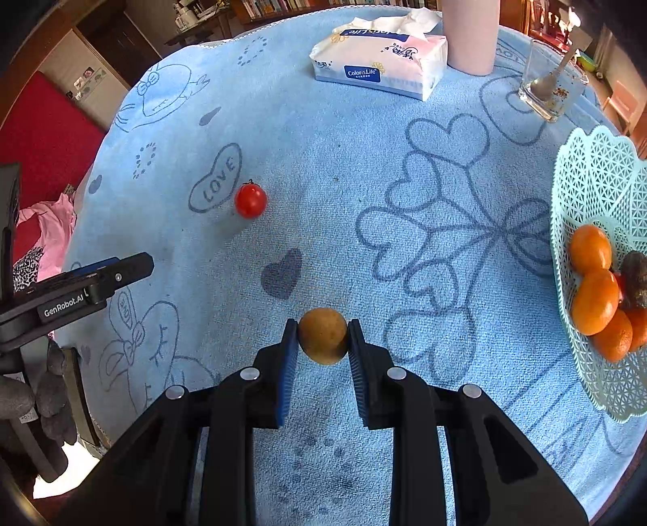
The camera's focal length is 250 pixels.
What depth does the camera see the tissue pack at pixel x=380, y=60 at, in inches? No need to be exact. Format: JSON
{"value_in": 6}
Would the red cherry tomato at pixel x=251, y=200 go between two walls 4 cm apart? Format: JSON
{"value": true}
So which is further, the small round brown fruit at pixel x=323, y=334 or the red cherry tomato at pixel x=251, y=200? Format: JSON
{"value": "red cherry tomato"}
